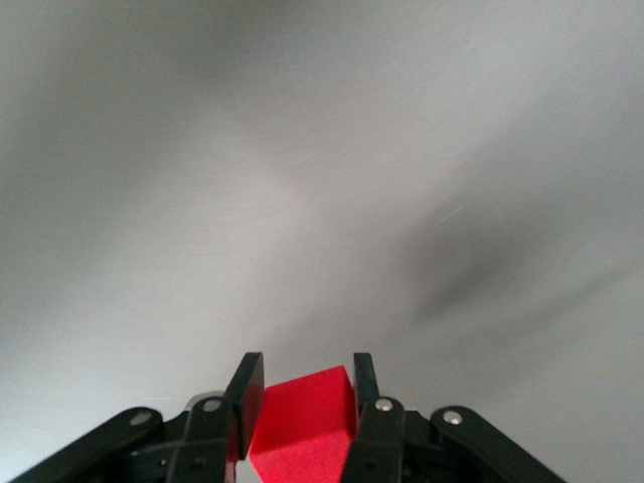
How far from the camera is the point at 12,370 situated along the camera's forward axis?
0.319m

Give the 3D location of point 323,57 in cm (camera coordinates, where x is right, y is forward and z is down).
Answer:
(-0.1, 20.0, -9.6)

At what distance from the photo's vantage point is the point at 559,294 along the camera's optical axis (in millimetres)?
210

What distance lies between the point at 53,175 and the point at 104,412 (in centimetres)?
18.9

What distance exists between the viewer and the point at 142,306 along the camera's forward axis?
27.1cm

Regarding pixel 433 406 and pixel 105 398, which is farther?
pixel 105 398

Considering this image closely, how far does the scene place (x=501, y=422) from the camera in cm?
24.0

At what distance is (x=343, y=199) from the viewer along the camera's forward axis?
0.220 metres

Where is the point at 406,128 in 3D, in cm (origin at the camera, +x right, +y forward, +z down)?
(4.2, 20.2, -6.0)

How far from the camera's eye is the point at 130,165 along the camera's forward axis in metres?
0.242

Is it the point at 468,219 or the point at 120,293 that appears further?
the point at 120,293

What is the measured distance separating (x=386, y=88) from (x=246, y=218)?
0.358 ft

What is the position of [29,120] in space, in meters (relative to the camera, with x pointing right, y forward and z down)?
(-0.189, 0.247, -0.079)

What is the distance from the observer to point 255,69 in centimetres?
20.9

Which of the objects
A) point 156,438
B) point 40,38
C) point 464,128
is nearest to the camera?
point 156,438

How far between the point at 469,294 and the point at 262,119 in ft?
0.500

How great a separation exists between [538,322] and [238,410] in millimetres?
175

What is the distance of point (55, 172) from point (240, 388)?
0.710 ft

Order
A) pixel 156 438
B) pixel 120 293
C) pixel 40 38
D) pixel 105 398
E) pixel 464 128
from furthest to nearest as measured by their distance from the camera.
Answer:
pixel 105 398, pixel 120 293, pixel 40 38, pixel 464 128, pixel 156 438

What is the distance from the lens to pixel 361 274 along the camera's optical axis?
230 millimetres

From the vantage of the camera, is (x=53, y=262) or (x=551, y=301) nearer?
(x=551, y=301)

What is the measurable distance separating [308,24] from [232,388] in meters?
0.175

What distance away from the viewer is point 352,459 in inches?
3.39
